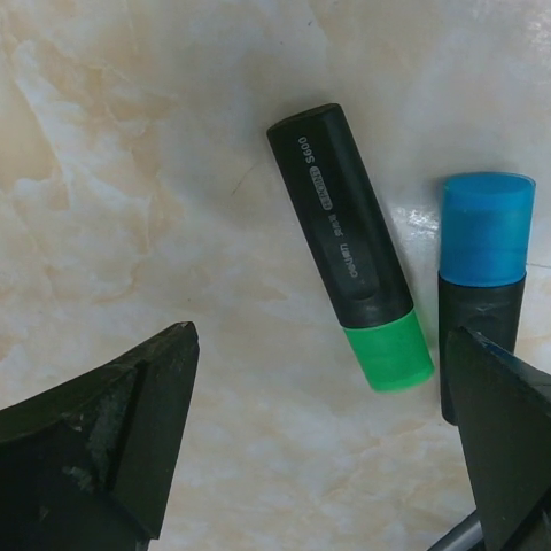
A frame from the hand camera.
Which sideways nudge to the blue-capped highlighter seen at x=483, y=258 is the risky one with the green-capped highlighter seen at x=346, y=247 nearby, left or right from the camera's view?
Left.

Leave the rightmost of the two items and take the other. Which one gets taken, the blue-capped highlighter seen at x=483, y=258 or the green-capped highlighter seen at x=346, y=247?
The green-capped highlighter.

